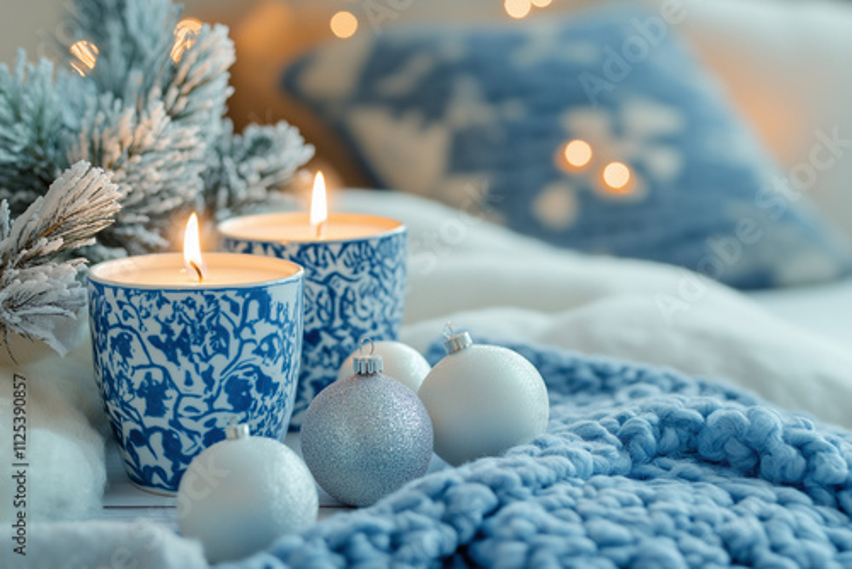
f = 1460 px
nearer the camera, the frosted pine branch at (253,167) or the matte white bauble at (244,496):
The matte white bauble.
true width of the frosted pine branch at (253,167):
6 cm.
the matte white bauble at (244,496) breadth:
5 cm.
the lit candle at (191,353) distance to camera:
57 cm.
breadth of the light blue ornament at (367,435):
5 cm.
